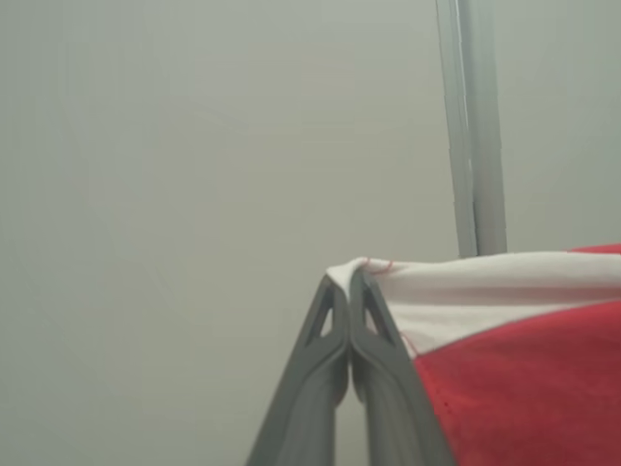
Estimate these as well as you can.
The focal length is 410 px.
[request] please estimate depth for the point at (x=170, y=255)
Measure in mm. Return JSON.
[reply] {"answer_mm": 436}
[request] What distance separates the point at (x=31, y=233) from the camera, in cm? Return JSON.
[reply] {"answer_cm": 40.3}
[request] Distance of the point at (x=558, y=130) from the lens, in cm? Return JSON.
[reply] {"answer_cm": 49.3}
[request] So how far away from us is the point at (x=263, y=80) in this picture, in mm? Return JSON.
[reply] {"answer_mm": 446}
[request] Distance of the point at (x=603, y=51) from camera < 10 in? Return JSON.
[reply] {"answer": false}
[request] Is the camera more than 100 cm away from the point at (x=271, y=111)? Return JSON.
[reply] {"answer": false}
